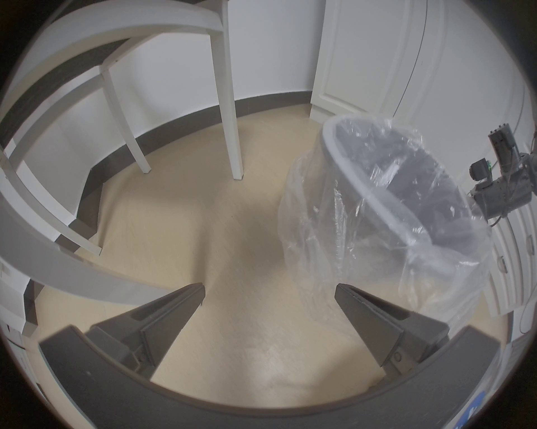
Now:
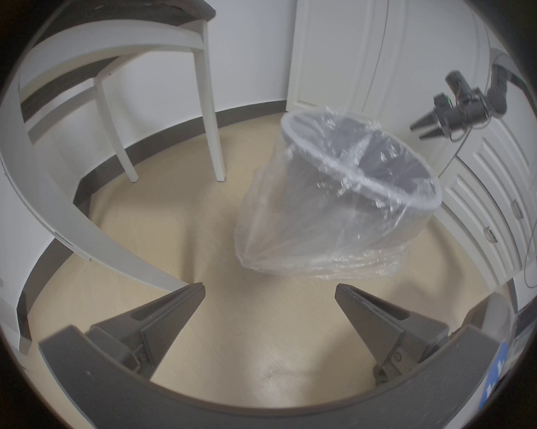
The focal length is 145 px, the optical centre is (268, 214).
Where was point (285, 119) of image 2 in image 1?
[327, 128]
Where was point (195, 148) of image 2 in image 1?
[212, 138]
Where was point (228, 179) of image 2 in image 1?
[245, 178]
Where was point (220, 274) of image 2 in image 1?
[232, 285]
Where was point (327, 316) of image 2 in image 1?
[335, 336]
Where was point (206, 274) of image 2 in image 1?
[217, 283]
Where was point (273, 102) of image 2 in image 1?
[296, 92]
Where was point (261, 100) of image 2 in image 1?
[284, 90]
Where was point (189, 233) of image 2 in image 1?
[202, 236]
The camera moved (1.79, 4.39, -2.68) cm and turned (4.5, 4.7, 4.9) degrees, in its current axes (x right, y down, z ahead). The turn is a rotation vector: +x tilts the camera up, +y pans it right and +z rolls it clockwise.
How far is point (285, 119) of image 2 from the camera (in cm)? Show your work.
Match in image 1: (327, 128)
Lens distortion: too large to triangulate
Estimated depth ≈ 15.9 cm
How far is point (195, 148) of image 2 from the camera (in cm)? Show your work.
Match in image 1: (212, 138)
Lens distortion: too large to triangulate
Estimated depth ≈ 56.7 cm
